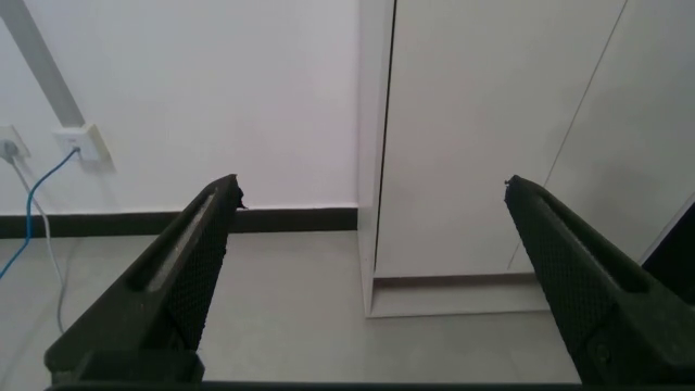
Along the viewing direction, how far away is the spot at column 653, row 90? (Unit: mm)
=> 372 millimetres
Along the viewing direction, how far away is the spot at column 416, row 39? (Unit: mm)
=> 326 millimetres
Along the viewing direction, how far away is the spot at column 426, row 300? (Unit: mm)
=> 631 millimetres
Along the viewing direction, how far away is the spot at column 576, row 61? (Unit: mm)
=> 349 millimetres
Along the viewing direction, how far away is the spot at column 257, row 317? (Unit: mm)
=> 620 millimetres
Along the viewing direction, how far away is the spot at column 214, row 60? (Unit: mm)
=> 553 millimetres
